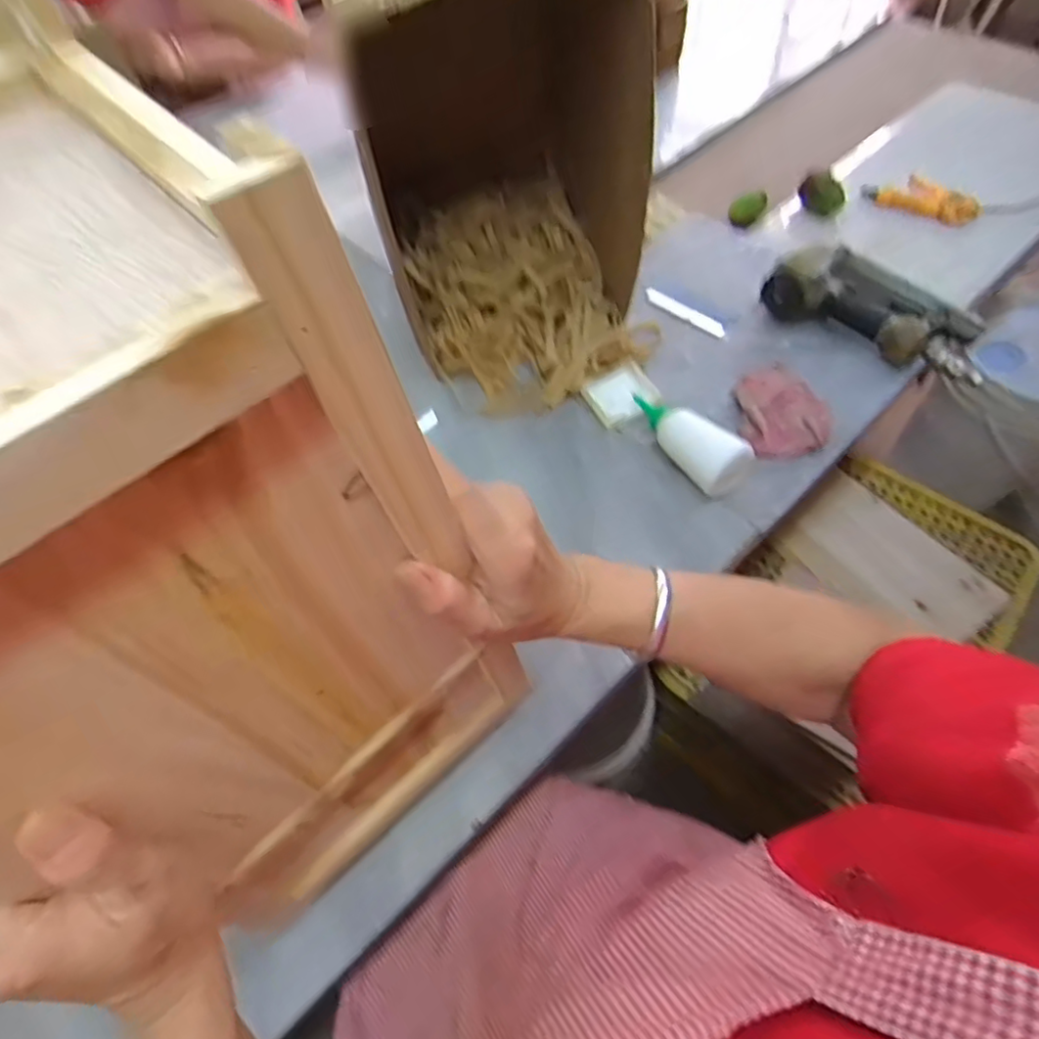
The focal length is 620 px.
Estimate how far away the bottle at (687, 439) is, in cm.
67.7
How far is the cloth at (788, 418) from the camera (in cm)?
70.6
